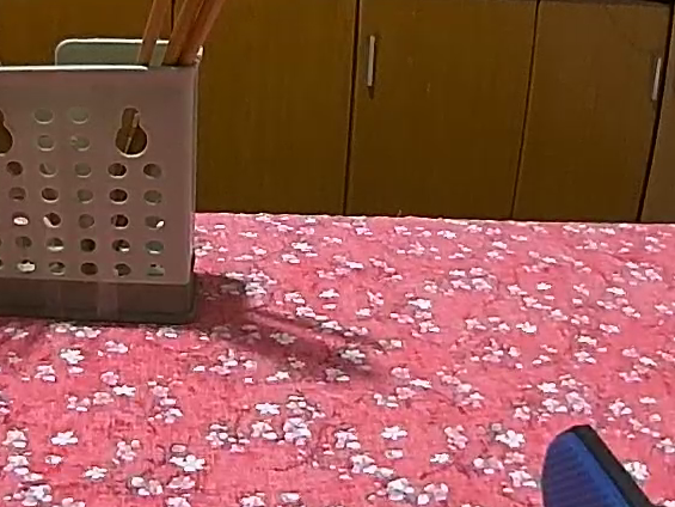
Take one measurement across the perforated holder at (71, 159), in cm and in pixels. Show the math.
Physical size: about 15.6 cm
Edges: (65, 317), (69, 40)
Size in the image = sqrt((69 - 65)^2 + (317 - 40)^2) = 277 px
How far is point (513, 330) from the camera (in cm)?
40.7
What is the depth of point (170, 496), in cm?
28.1
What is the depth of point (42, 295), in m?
0.402
